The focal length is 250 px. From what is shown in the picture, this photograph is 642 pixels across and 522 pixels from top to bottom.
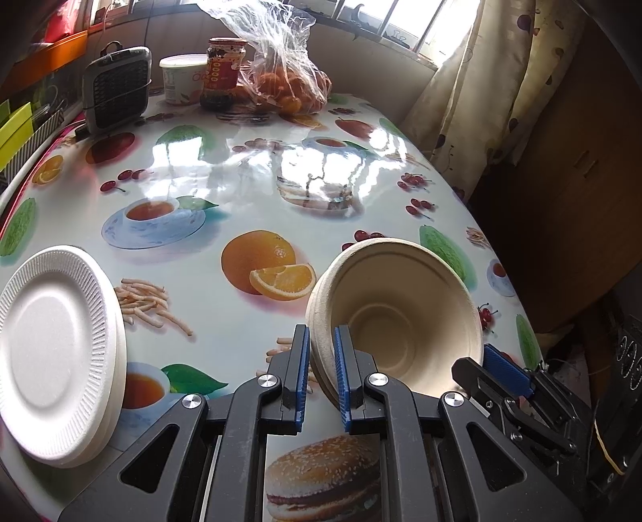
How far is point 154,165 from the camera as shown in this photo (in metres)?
0.228

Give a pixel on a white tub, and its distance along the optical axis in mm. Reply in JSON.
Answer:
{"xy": [183, 78], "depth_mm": 280}

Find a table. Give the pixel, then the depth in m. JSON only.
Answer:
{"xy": [240, 192], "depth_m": 0.243}

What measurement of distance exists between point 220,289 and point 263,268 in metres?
0.041

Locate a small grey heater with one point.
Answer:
(116, 88)

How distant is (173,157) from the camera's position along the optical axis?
0.244m

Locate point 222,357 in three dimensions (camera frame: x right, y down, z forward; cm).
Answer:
(-6.7, 6.1, 15.5)

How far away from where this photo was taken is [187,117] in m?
0.305

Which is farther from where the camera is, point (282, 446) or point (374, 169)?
point (374, 169)

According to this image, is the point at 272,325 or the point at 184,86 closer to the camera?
the point at 272,325

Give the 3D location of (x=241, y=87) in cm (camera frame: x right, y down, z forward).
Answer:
(-14.2, -33.4, 34.6)

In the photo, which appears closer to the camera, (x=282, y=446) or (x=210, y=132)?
(x=282, y=446)

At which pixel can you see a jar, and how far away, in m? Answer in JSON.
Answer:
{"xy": [220, 72], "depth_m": 0.276}

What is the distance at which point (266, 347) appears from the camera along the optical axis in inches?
6.67

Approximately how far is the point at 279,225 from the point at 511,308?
0.341m

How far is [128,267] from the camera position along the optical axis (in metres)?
0.162

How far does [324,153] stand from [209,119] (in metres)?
0.199

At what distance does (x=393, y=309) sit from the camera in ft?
0.638

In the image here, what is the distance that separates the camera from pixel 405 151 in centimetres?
42.4

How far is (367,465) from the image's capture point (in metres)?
0.137

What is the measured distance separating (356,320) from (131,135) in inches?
15.52
